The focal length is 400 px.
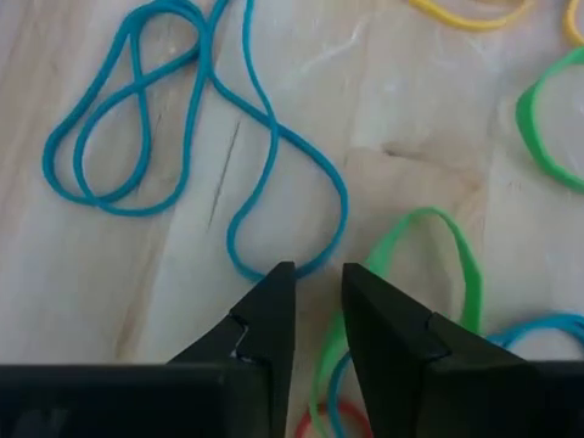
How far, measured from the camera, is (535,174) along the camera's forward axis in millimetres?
119

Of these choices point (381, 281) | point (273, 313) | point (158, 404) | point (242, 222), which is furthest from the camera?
point (242, 222)

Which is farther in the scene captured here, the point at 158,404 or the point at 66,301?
the point at 66,301

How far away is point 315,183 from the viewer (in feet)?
0.384

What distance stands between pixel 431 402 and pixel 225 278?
0.065m

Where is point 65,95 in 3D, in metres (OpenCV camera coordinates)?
(-0.070, -0.038, 0.121)

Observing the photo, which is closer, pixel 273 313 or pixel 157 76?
pixel 273 313

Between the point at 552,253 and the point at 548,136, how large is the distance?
36mm

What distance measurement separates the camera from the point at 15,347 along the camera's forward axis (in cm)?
10.7

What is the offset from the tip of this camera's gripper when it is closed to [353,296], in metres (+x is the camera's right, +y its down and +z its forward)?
(0.005, 0.001, -0.013)

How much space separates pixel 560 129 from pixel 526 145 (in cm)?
1.3

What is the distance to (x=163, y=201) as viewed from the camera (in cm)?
11.5

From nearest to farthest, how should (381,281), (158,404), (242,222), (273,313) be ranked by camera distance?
(158,404) < (273,313) < (381,281) < (242,222)

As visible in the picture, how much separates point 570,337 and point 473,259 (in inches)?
1.33

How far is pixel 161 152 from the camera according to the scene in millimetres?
118

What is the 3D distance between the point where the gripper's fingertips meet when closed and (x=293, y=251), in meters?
0.013

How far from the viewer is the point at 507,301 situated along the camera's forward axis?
112 mm

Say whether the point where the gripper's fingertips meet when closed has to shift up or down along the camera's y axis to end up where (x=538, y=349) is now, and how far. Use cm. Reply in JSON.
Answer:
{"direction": "down", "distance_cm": 1.8}

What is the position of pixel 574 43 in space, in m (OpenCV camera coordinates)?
(0.092, -0.057, 0.127)

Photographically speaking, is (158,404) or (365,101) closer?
(158,404)

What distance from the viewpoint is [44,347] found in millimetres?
107

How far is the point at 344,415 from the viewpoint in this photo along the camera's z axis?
10.5cm

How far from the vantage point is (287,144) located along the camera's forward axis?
4.69 inches

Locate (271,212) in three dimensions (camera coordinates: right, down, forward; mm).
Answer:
(-6, -2, 115)

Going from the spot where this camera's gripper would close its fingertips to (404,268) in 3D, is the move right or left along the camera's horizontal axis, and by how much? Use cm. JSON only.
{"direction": "right", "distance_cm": 2.2}

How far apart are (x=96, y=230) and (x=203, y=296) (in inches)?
1.44

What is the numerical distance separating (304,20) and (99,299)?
106 millimetres
